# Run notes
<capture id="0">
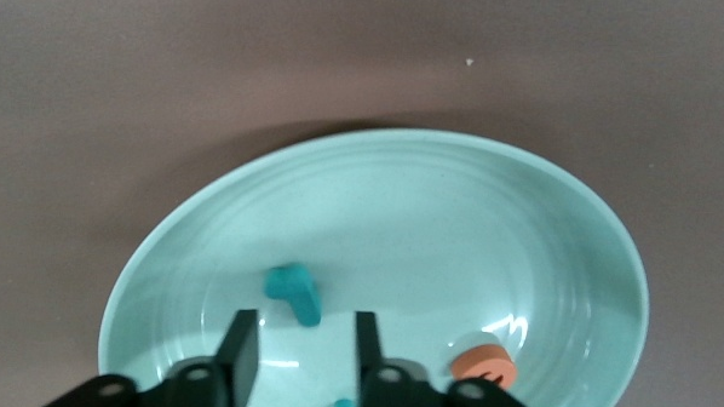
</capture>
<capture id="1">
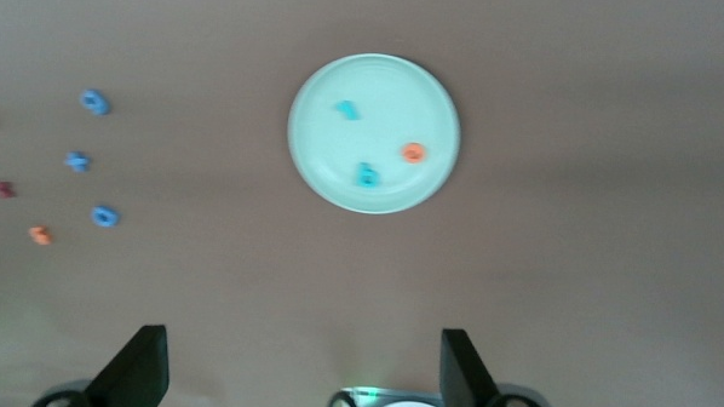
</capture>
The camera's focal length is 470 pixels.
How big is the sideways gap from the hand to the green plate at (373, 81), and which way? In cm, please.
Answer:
right: 5.5
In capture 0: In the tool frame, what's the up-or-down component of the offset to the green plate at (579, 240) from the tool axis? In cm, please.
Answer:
up: 3.4
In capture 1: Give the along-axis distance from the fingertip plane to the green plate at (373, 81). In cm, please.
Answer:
40.6
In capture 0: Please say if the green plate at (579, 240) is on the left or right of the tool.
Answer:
right
